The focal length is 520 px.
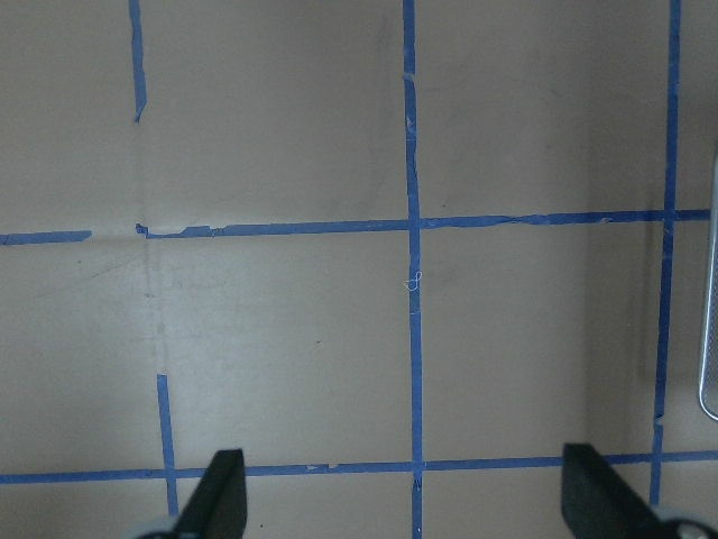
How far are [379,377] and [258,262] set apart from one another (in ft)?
0.53

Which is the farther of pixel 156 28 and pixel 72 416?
pixel 72 416

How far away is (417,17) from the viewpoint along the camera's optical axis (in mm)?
461

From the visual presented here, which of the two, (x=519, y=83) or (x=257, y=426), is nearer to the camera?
(x=519, y=83)

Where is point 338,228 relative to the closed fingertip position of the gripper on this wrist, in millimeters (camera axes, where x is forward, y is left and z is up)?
(326, 36, 95)

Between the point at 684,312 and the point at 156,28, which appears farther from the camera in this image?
the point at 684,312

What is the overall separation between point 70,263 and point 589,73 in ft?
1.68

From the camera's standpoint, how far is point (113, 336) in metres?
0.50

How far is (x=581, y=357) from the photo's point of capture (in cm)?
50.2

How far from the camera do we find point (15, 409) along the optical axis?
507 mm

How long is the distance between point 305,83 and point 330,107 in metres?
0.03

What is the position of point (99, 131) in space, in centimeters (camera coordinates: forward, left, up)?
(47.3, 24.3, 12.3)

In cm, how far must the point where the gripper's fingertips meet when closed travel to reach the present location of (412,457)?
38.0

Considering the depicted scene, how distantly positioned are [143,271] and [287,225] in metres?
0.14

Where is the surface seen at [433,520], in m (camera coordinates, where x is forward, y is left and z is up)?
(0.524, -0.069, -0.257)

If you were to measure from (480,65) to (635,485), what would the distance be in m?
0.44

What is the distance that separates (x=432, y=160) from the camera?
0.48 metres

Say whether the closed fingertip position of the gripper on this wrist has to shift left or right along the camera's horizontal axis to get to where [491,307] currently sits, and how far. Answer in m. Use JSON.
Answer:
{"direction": "right", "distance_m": 0.110}

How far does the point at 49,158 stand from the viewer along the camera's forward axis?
47.5 centimetres

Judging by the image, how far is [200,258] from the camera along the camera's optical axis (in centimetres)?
48.9

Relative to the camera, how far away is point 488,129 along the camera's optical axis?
1.554 ft

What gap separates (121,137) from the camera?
0.47 m

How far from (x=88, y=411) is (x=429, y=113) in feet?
1.43

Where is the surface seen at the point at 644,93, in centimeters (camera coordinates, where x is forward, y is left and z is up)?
(47.0, -25.4, 15.7)

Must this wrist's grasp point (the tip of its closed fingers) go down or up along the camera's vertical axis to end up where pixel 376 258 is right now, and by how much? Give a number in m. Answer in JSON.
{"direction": "up", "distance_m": 0.067}
